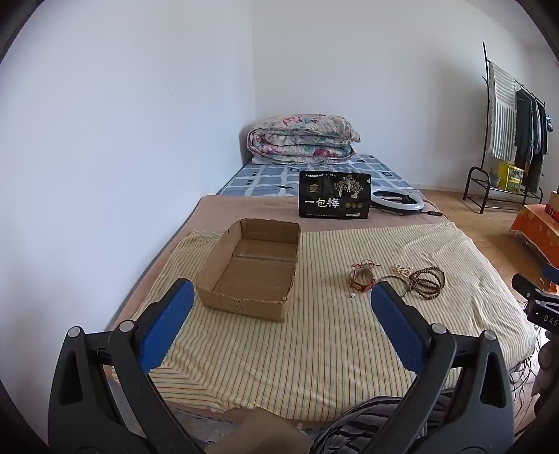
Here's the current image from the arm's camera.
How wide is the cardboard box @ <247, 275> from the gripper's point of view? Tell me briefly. The true width of the cardboard box @ <247, 275> is 19.1 cm.
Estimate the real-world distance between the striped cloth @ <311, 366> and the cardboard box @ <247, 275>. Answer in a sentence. The vector from the striped cloth @ <311, 366> to the cardboard box @ <247, 275> has a length of 24.7 cm.
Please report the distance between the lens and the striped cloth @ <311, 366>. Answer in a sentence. From where the picture was taken, the striped cloth @ <311, 366> is about 27.8 cm away.
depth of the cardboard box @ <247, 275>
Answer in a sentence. Relative to the camera, the cardboard box @ <247, 275> sits at a depth of 46.5 cm.
